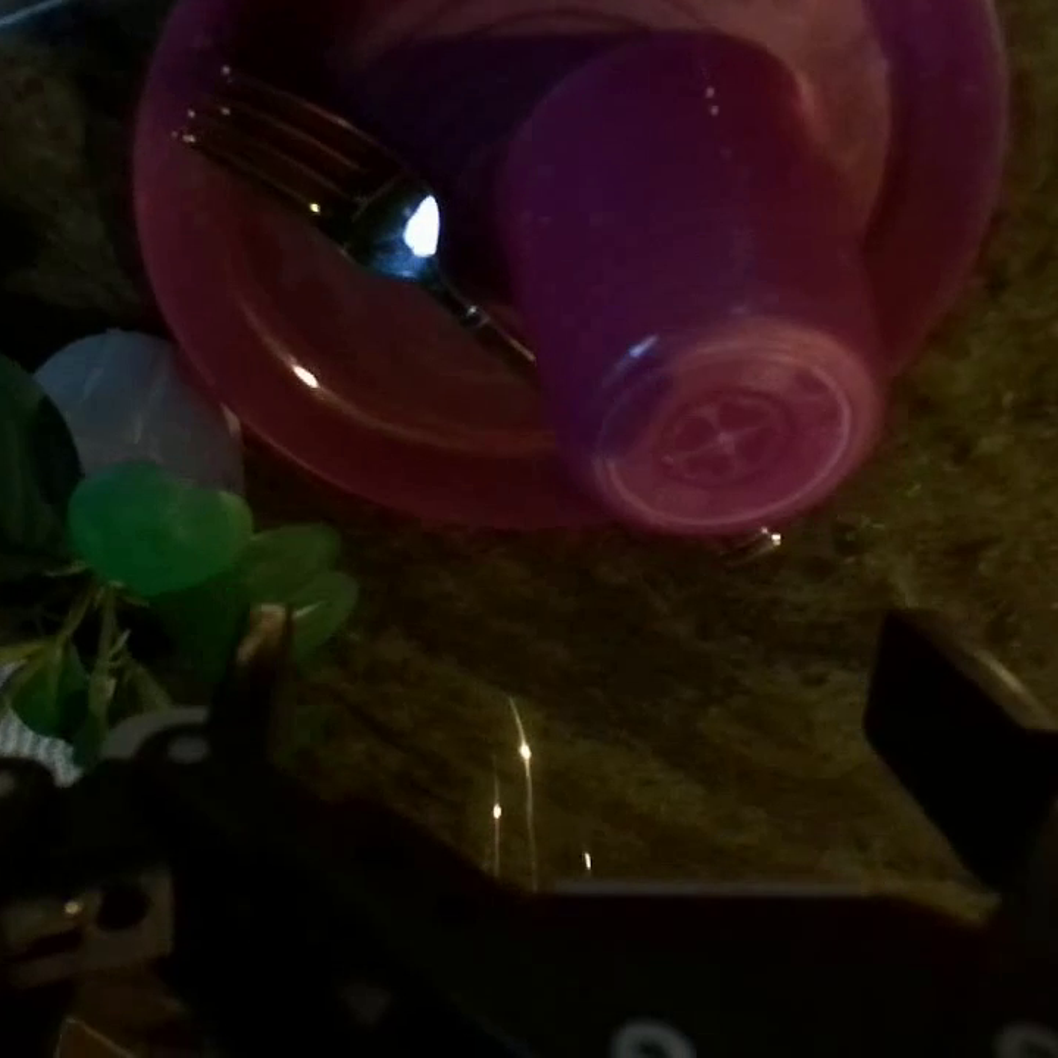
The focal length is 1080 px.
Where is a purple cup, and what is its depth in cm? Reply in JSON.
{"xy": [691, 281], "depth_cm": 18.1}
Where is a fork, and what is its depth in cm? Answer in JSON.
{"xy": [259, 130], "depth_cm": 23.3}
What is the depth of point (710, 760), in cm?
42.9
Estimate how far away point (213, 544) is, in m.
0.206
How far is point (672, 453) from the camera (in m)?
0.194
